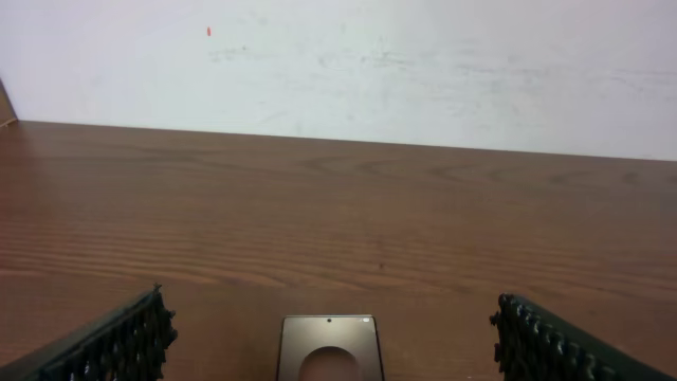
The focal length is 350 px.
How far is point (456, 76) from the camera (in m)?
0.566
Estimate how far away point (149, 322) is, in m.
0.086
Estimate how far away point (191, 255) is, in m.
0.346
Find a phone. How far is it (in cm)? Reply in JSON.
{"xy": [330, 348], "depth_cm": 26.5}
